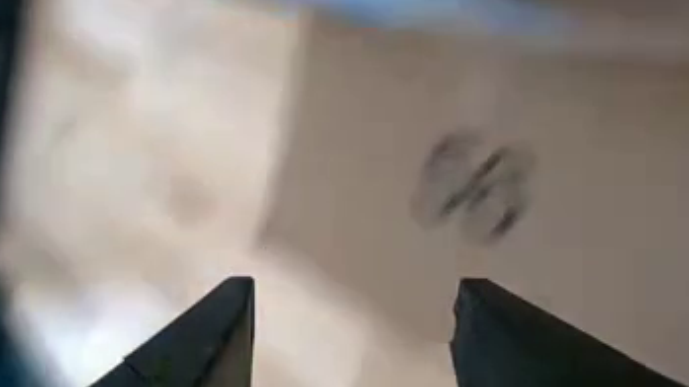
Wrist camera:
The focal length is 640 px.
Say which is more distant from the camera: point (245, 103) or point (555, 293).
point (245, 103)
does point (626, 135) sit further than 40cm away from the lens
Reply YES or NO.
NO
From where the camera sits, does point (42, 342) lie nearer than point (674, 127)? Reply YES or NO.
NO
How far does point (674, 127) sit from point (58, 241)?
38.9cm
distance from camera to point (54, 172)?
44.1cm
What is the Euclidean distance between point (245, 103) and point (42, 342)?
27.6cm
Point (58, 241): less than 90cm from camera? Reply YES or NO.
YES
